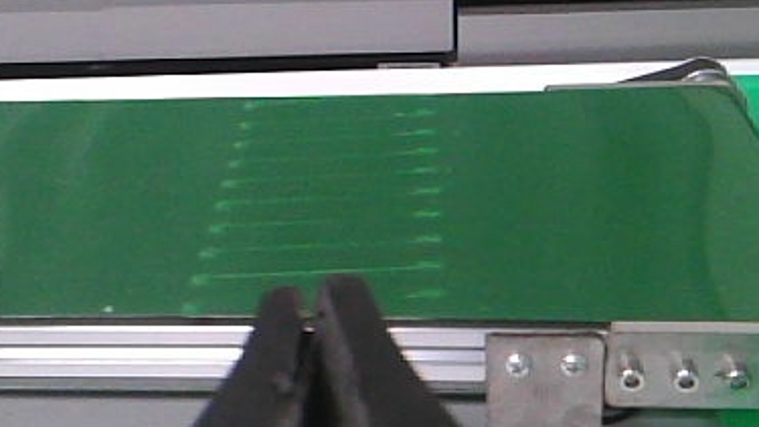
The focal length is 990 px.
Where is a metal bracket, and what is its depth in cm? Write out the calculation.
Position in the image: (541, 373)
Opposite edges: (488, 420), (600, 420)
Span in the image = 600 - 488 = 112 px
Actual span: about 3.2 cm
Depth = focal length * actual span / span in the image = 990 * 3.2 / 112 = 28.3 cm
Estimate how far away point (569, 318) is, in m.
0.288
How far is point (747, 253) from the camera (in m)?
0.309
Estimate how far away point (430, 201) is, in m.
0.350
